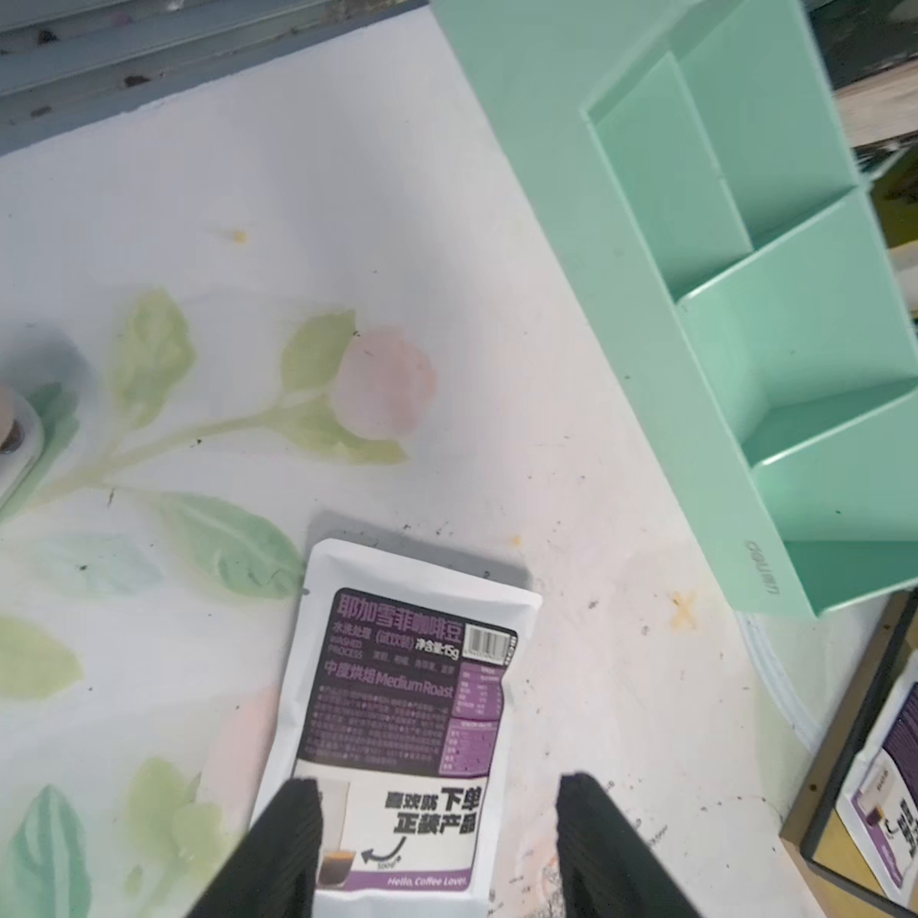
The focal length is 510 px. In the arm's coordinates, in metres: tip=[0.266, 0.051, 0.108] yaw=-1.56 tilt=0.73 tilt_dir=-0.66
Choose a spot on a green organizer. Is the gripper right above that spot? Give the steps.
Green organizer: at (660, 109)
Going straight down, the gripper lands at: (301, 665)
Gap right in the picture: about 0.121 m
Gap up in the picture: about 0.199 m
Picture right, in the arm's axes = (cos(yaw), sin(yaw)) = (cos(-1.56), sin(-1.56)) = (0.011, -1.000)
Picture up, in the arm's axes = (-sin(yaw), cos(yaw)) = (1.000, 0.011)
Move = gap right * picture right + gap up * picture up = 0.121 * (0.011, -1.000) + 0.199 * (1.000, 0.011) = (0.200, -0.119) m
Target = tip + move = (0.266, 0.051) + (0.200, -0.119) = (0.466, -0.068) m
Distance to move = sqrt(0.200^2 + (-0.119)^2) = 0.233 m
Lined up (within 0.02 m)? 0.233 >= 0.02, so no
